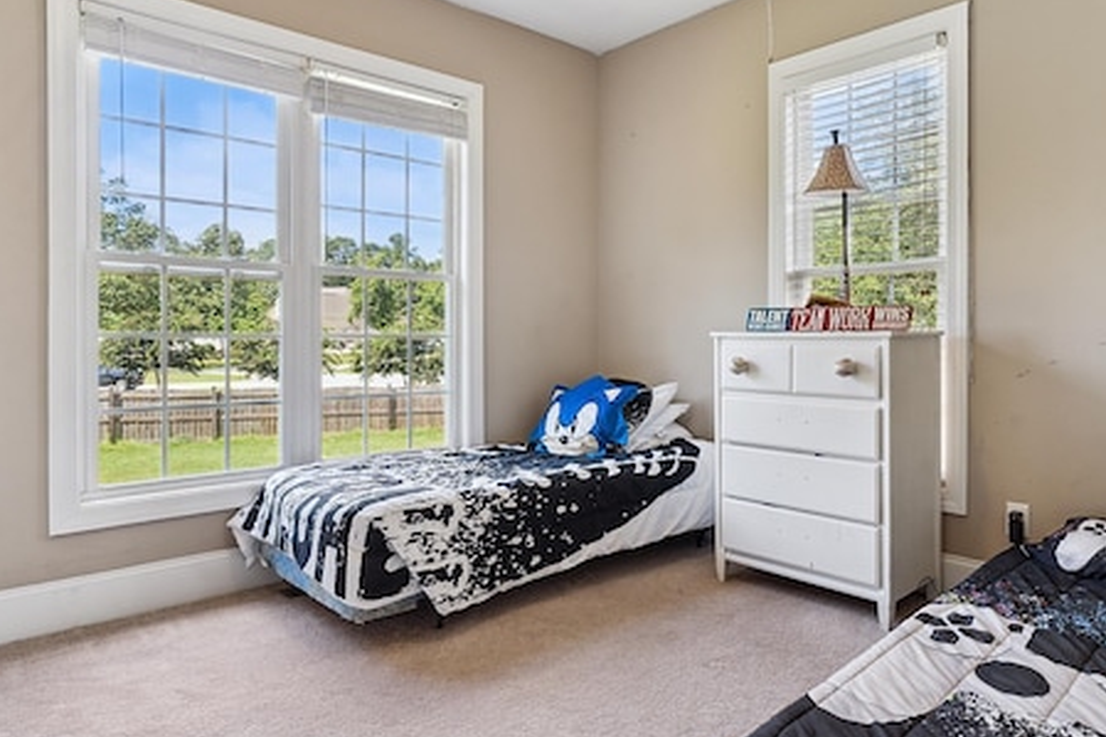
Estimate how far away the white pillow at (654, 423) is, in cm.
339.5
